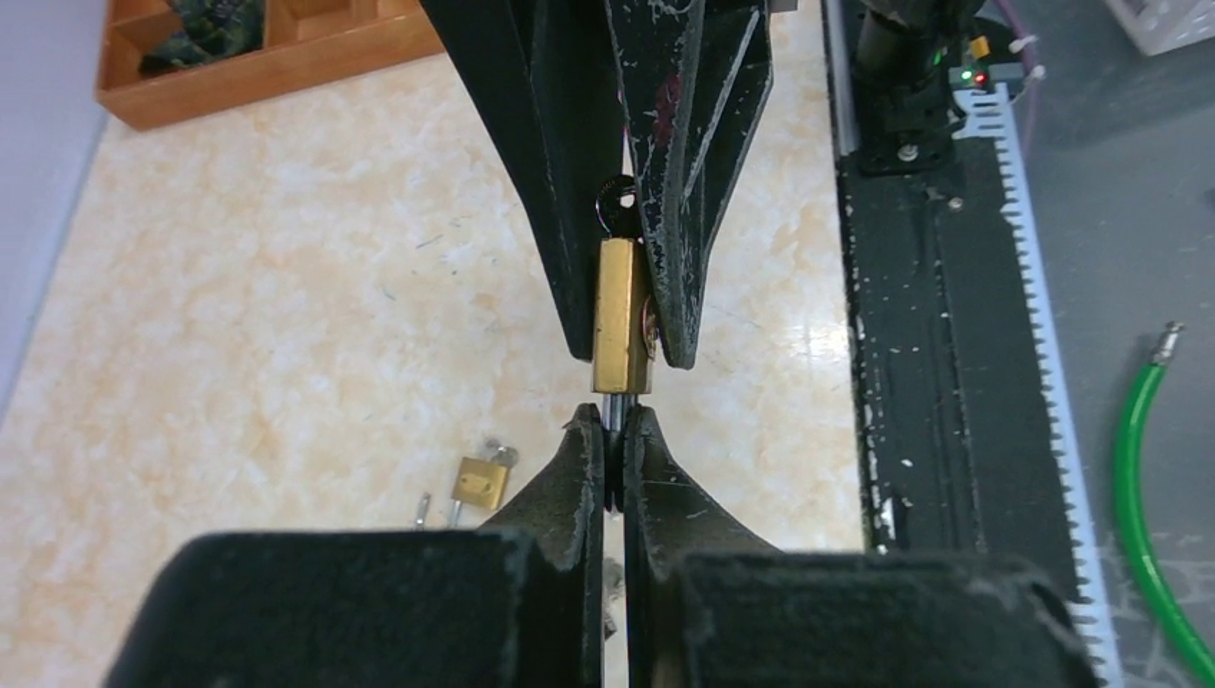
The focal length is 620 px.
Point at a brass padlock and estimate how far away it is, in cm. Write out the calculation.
Location: (622, 364)
Opposite edges: (621, 393), (630, 240)
Apparent size = sqrt((630 - 621)**2 + (393 - 240)**2) = 153 px
Physical size ~ 3.0 cm
Distance = focal length * physical size / apparent size = 620 * 3.0 / 153 = 12.2 cm
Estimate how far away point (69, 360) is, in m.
0.540
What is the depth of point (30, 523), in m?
0.495
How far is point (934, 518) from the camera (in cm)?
39.5
